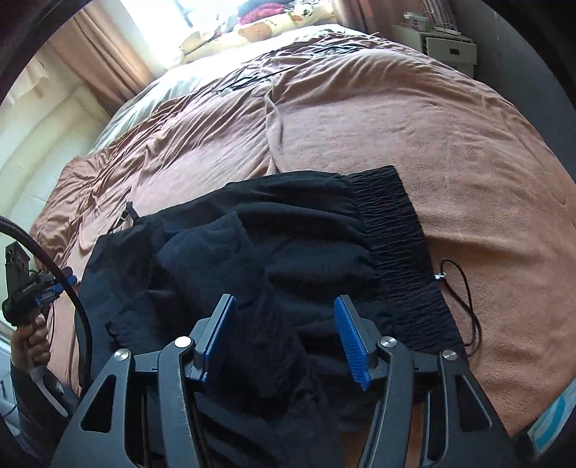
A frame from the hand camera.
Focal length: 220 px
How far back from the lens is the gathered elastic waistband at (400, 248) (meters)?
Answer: approximately 0.155 m
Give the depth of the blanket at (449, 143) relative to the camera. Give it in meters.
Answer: approximately 0.210 m
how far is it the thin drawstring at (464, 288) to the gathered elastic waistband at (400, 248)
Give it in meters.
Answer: approximately 0.069 m
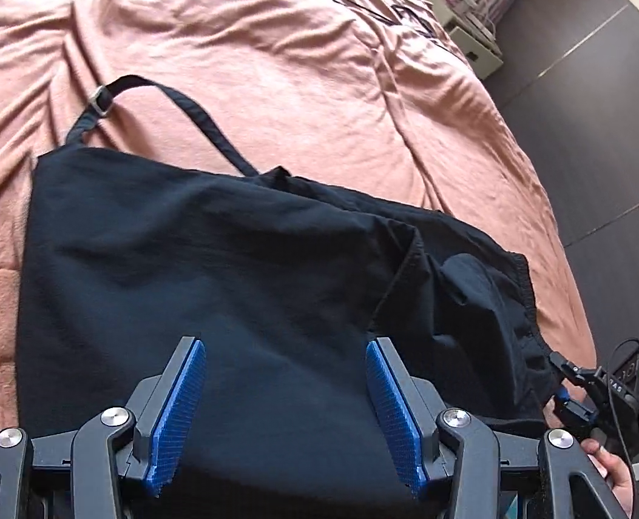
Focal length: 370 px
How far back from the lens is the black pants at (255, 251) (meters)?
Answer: approximately 0.217 m
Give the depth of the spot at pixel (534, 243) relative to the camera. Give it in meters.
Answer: approximately 0.554 m
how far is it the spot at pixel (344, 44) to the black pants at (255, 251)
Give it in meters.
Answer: approximately 0.367 m
